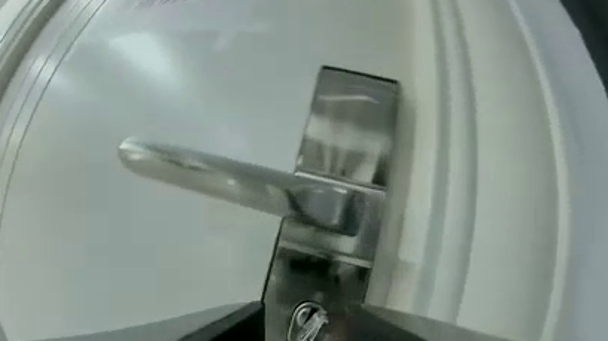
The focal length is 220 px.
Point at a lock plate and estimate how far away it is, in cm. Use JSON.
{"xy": [339, 149], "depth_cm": 16.2}
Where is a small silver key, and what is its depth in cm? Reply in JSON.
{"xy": [307, 325], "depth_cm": 13.3}
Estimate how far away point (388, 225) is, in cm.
15.2
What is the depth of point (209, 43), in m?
0.197
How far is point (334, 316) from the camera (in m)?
0.133
